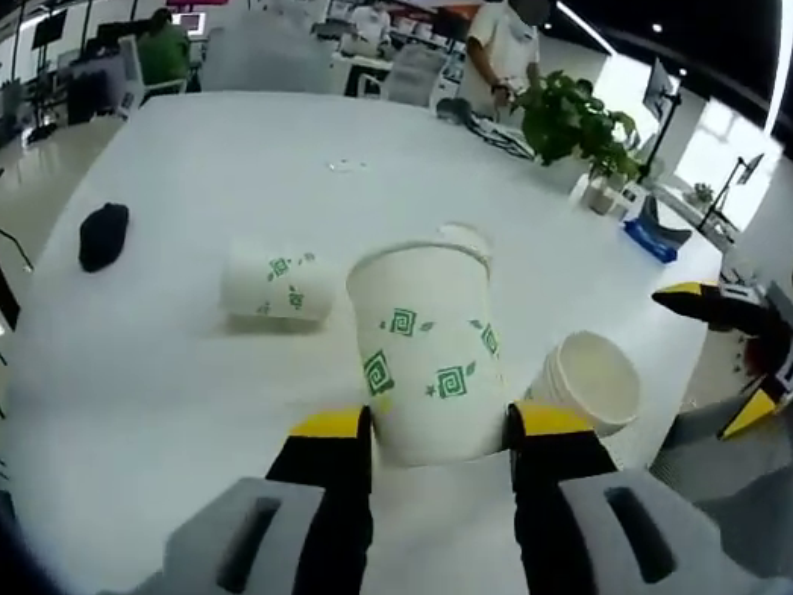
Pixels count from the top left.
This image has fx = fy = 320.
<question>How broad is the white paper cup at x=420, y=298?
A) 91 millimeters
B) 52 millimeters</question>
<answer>B) 52 millimeters</answer>
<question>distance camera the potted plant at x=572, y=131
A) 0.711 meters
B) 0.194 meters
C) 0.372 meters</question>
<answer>A) 0.711 meters</answer>
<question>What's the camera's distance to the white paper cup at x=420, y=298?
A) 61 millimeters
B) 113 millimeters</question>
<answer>B) 113 millimeters</answer>
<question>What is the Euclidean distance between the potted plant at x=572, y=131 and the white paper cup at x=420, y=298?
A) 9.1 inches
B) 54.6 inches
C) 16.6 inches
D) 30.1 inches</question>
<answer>D) 30.1 inches</answer>
